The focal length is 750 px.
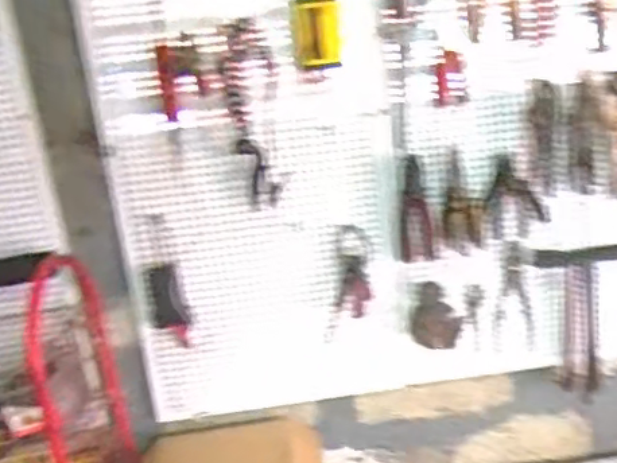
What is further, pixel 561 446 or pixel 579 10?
pixel 561 446

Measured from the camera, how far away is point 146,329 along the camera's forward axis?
4.948 feet

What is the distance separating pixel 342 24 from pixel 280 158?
0.875 feet

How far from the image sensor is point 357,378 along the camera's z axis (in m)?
1.555

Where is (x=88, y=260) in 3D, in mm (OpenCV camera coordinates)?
(-421, 55, 1502)

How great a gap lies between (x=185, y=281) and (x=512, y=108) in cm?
70.7

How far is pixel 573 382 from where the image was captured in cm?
151.2

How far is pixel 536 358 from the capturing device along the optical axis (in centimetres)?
155.1

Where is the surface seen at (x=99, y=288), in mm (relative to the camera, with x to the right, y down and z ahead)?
(-410, 112, 1538)

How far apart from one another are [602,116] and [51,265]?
104.7 centimetres

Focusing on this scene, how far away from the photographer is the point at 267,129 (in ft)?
4.527

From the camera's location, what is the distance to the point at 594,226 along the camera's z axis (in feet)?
4.833

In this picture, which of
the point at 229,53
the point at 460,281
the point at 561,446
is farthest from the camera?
the point at 561,446

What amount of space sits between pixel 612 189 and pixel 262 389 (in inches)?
32.10

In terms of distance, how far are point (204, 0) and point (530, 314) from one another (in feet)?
2.902

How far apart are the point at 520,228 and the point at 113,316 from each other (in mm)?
844

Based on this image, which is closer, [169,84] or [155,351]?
[169,84]

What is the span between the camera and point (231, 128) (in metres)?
1.373

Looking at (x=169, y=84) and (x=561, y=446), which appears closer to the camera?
(x=169, y=84)

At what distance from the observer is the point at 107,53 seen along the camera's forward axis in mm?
1306

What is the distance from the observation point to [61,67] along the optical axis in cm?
140.3

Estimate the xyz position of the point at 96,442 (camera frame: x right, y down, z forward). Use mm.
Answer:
(-402, 404, 1495)

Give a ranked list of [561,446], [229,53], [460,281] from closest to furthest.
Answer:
[229,53]
[460,281]
[561,446]
